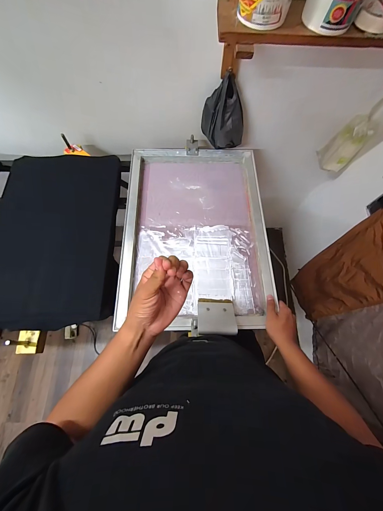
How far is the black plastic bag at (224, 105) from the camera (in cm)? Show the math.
Endpoints: (229, 70), (232, 148)
Physical size ≈ 27.9 cm
Size in the image = √((232 - 229)² + (148 - 70)²) = 78 px
Focal length ≈ 230 px
Depth = focal length × physical size / size in the image = 230 × 27.9 / 78 = 82.3 cm
